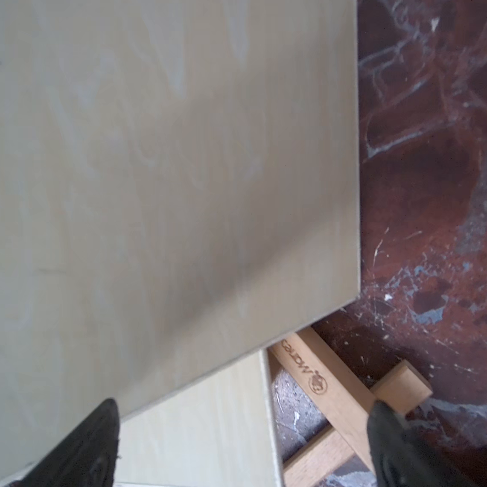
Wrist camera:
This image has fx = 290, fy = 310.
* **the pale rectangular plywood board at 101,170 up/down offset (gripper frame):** Up 0.07 meters.
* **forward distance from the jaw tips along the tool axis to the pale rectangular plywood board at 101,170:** 0.04 meters.
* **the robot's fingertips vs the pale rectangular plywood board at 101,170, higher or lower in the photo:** Lower.
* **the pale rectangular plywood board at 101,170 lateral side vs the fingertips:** Left.
